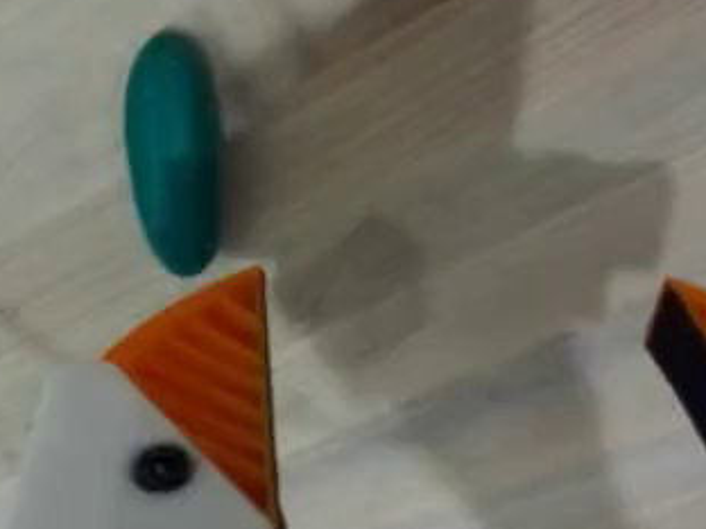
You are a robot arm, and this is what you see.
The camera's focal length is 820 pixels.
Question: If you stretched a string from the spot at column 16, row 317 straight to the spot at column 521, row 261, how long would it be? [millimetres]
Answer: 206 millimetres

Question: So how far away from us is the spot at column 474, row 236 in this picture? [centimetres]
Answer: Depth: 32.8 centimetres.

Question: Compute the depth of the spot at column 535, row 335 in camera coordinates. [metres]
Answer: 0.342 metres, roughly.

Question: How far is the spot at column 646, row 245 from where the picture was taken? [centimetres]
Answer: Close to 33.2 centimetres.

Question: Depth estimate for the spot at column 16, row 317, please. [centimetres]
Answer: Close to 33.0 centimetres.

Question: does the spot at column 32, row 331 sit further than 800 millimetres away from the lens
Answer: No

